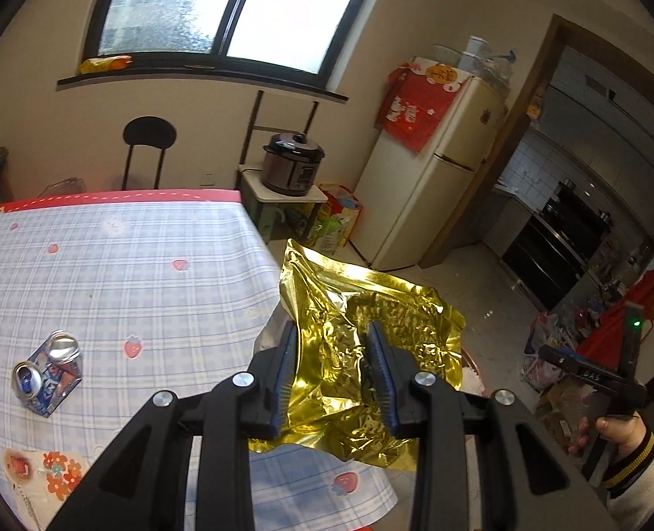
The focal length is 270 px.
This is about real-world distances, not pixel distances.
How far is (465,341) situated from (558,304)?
64.74 inches

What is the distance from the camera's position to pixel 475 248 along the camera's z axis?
2.761m

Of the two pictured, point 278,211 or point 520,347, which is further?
point 520,347

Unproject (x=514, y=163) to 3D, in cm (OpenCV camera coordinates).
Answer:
(248.5, -135.4, 274.5)

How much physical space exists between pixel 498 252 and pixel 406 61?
2.373 meters

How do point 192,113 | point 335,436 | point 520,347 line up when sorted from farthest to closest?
point 520,347 → point 192,113 → point 335,436

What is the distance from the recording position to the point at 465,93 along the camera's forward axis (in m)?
1.011

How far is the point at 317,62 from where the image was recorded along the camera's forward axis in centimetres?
128.1

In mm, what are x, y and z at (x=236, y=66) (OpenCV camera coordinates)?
(-471, -1015, 1041)

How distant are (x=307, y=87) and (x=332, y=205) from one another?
76.2 centimetres

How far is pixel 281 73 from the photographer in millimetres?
1204

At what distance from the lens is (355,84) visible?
134.2 cm

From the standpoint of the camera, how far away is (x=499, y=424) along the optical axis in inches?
1.95

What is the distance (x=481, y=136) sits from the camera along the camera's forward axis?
1241 millimetres

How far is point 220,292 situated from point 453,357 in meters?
0.334

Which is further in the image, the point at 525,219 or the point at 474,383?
the point at 525,219

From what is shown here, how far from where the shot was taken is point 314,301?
121 millimetres

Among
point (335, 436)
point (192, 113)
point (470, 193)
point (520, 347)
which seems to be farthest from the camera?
point (520, 347)

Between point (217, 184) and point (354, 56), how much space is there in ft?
3.596

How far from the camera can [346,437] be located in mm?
94

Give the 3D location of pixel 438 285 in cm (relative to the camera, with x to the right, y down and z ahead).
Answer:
(85.4, 15.4, 194.5)

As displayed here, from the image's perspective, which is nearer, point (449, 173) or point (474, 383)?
point (474, 383)

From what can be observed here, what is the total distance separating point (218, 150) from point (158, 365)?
129.8 centimetres
